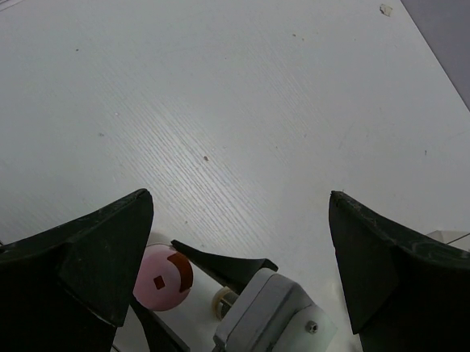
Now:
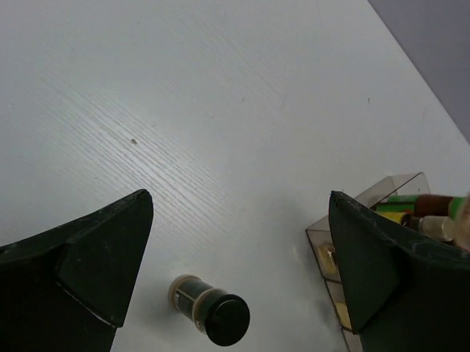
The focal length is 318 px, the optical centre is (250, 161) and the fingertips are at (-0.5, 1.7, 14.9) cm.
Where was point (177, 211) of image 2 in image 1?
[232, 226]
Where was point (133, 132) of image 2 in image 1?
[207, 150]
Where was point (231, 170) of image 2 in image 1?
[285, 198]
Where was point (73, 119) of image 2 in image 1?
[161, 131]
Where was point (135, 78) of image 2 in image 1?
[215, 104]
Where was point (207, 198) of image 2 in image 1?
[260, 220]
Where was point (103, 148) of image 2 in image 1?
[180, 160]
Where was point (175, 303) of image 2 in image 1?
[218, 311]
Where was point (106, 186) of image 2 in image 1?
[176, 193]
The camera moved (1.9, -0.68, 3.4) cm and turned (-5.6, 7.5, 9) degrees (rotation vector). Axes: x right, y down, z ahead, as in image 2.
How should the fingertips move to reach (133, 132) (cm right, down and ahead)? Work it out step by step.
Match in image 1: (207, 150)
Lens distortion: small
With the camera's turn undone = (207, 150) rotated by (5.6, -7.5, -9) degrees = (160, 129)
Parallax in x = 160 − 133 = 27 px
Pixels from centre = 160 − 250 = -90 px
Depth = (focal length × move right − pixels from centre × move ahead) ÷ parallax = (318 × 1.9 − (-90) × 3.4) ÷ 27 = (604.2 − (-306)) ÷ 27 = 910.2 ÷ 27 = 33.7 cm
Right of the camera = (x − centre x) × depth ÷ focal length = (133 − 250) × 33.7 ÷ 318 = -12.4 cm
Down from the camera = (y − centre y) × depth ÷ focal length = (132 − 161) × 33.7 ÷ 318 = -3.1 cm
Offset = (right, down, depth) − fingertips = (-12.4, -3.1, 33.7) − (-0.5, 1.7, 14.9) = (-11.9, -4.8, 18.8) cm
Between the fingers? no
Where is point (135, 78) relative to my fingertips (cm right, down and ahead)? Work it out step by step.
Match in image 1: (215, 104)
Lens distortion: small, but there's too little parallax to triangulate reliably
Depth ≈ 35.0 cm
Right of the camera ≈ -12.8 cm
Down from the camera ≈ -9.2 cm
Offset = (right, down, depth) − fingertips = (-12.8, -9.2, 35.0) − (-0.5, 1.7, 14.9) = (-12.3, -10.9, 20.1) cm
Between the fingers? no
